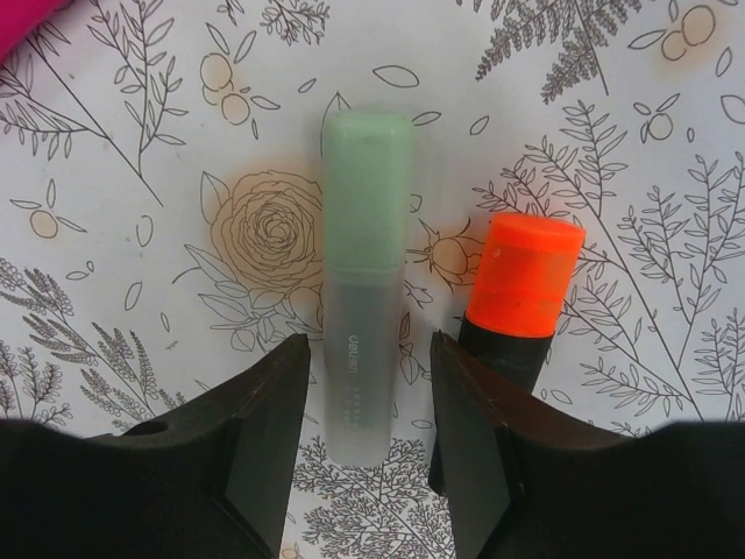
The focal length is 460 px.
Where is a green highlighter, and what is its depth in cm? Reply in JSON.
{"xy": [368, 144], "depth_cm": 11.2}
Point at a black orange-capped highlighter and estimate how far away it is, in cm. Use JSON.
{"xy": [531, 250], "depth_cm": 12.0}
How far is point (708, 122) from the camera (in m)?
0.122
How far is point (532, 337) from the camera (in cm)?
13.1
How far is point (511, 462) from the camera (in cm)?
6.4
